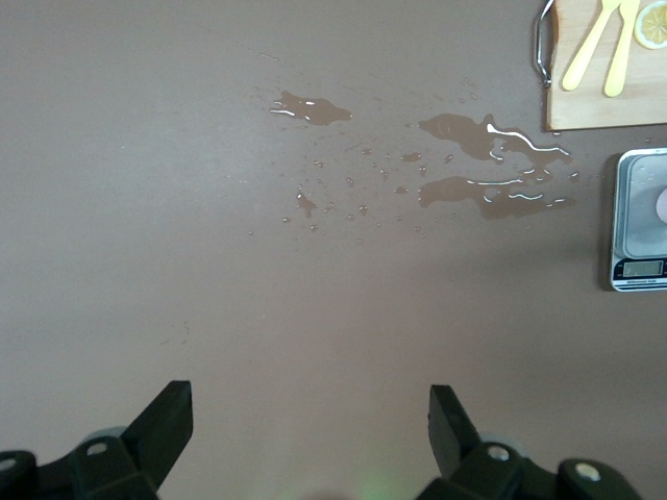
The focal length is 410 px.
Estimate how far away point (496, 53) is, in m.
0.55
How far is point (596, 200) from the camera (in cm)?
58.6
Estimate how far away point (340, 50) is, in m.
0.56
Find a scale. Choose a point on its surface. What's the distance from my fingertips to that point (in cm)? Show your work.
Where the fingertips would meet: pixel (311, 407), depth ≈ 16.4 cm
Scale: pixel (640, 207), depth ≈ 54.9 cm
Forward = object depth − fingertip depth = 54.9 − 16.4 = 38.5 cm
Right of the fingertips ≈ 42.7 cm
Down from the fingertips ≈ -12.6 cm
Straight-line distance = √(forward² + right² + down²) = √(38.5² + 42.7² + (-12.6)²) = 58.9 cm
